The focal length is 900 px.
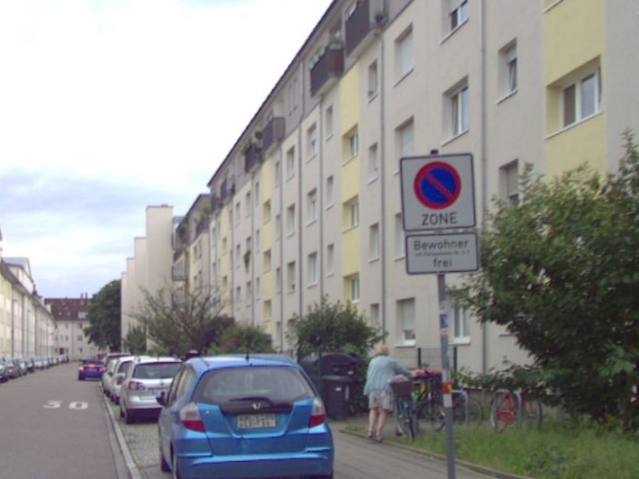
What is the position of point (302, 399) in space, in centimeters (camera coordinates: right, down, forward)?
(-18, 163, 951)

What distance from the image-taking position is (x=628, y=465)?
1050cm

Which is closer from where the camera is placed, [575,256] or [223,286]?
[575,256]

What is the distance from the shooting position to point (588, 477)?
397 inches

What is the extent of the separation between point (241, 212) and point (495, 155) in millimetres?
36418

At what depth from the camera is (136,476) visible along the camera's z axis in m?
11.6

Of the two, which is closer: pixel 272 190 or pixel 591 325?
pixel 591 325

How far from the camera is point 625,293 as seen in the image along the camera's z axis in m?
13.4

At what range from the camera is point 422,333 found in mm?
27996

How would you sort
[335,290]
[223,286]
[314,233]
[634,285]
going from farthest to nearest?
1. [223,286]
2. [314,233]
3. [335,290]
4. [634,285]

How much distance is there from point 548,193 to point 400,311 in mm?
16811

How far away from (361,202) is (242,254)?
2531cm

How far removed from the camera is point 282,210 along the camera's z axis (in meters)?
47.0

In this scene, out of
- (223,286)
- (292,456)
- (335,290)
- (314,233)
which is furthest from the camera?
(223,286)

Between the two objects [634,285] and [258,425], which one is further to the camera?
[634,285]

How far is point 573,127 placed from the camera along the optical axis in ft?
66.5

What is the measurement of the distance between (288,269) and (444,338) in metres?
20.2

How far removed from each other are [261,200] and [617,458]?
42104 millimetres

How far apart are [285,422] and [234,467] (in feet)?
2.18

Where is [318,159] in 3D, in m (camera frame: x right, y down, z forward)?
(-0.16, -3.31, 40.22)

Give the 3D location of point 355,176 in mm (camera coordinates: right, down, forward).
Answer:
(1205, -2224, 34872)

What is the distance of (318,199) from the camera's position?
40038 mm

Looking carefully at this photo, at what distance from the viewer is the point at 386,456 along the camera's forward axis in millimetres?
13606
